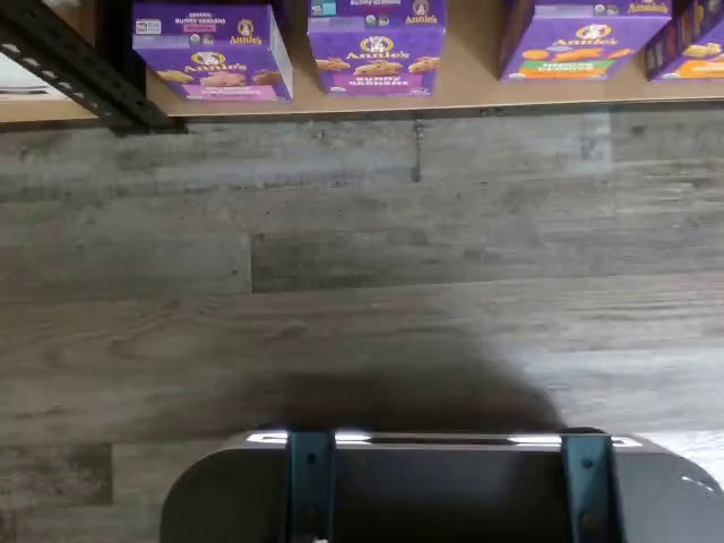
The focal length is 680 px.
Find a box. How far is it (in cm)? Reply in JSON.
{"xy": [378, 48], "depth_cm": 72.2}
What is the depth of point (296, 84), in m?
0.888
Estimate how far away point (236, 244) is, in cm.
95.0
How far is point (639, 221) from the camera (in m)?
0.938
